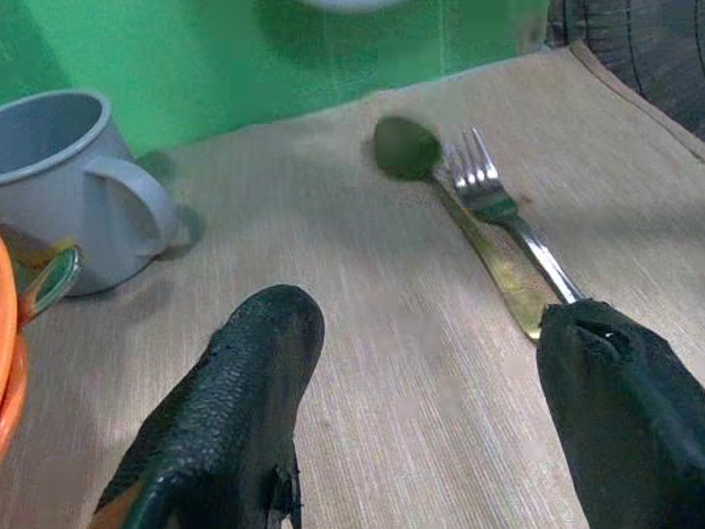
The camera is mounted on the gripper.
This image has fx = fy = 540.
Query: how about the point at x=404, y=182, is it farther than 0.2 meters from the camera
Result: Yes
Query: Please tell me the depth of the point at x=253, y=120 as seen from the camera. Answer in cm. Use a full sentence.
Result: The camera sees the point at x=253, y=120 at a depth of 37.5 centimeters.
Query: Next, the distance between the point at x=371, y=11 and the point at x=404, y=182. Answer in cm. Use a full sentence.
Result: Going straight from the point at x=371, y=11 to the point at x=404, y=182 covers 12.5 centimeters.
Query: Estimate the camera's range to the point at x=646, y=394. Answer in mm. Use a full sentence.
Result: From the viewpoint of this photo, the point at x=646, y=394 is 65 millimeters away.
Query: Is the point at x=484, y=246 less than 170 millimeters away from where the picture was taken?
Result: No
